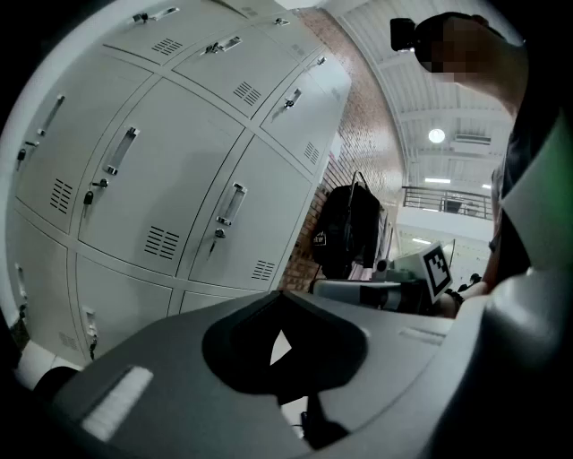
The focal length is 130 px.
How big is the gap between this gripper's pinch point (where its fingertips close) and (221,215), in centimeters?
27.4

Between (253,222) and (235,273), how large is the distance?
0.504 ft

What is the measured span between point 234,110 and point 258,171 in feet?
0.589

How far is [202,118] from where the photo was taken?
0.234 meters

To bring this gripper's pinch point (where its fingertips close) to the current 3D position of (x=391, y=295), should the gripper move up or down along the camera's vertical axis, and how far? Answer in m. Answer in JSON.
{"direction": "down", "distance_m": 0.021}

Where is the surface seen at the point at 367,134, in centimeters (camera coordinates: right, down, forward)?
(133.2, -156.4, 176.0)

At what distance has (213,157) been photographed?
0.894 feet

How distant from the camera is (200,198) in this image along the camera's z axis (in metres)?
0.273

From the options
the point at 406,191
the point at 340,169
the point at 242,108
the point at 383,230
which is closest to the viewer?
the point at 242,108

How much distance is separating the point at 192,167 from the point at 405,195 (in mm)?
5703

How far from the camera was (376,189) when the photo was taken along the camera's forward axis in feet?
7.241

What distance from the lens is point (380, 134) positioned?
7.178ft

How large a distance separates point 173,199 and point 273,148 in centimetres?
29.7

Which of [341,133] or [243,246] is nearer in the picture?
[243,246]

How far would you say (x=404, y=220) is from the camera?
3.509 meters

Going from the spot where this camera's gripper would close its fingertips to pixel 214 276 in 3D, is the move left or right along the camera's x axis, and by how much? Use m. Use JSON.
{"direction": "left", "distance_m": 0.196}

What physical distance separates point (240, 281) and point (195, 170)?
0.315 m

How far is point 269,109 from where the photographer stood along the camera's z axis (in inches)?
12.90

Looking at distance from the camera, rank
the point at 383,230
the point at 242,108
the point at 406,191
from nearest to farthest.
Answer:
the point at 242,108, the point at 383,230, the point at 406,191

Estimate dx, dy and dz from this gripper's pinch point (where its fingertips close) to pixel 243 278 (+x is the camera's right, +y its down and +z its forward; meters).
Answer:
(-0.133, 0.092, 0.265)

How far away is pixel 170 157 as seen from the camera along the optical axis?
0.215 meters

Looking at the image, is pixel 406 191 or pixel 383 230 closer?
pixel 383 230

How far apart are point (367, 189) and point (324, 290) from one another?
132.8 cm

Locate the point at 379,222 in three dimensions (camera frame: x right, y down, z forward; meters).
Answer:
(0.828, -0.055, 1.072)

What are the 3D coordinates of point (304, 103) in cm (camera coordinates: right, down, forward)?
(6.9, -47.5, 40.1)

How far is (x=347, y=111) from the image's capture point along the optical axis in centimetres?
136.3

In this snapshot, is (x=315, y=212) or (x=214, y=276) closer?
(x=214, y=276)
